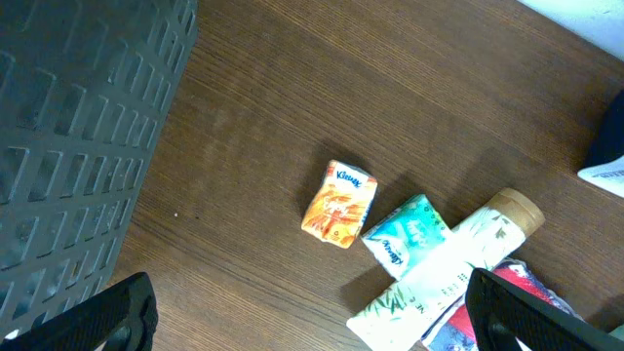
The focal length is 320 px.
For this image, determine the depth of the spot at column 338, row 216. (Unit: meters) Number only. 0.31
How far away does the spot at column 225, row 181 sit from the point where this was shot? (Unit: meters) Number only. 0.33
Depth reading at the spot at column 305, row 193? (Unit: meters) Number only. 0.34
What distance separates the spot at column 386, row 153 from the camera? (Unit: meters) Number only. 0.34
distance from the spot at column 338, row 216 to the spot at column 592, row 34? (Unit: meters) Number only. 0.34
